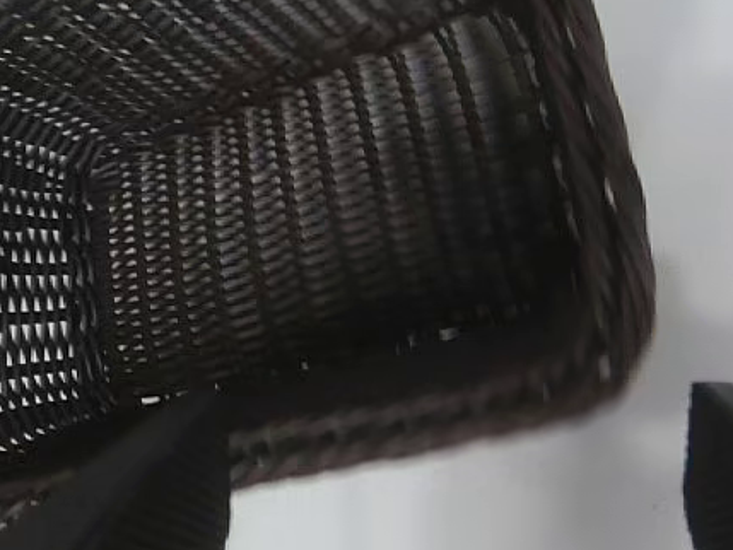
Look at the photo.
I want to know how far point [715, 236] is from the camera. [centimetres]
31 cm
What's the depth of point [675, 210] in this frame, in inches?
13 in
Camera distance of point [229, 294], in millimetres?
389 mm
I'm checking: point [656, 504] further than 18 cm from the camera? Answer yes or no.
yes
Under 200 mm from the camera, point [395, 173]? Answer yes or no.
no
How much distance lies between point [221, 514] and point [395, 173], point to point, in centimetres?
25 cm
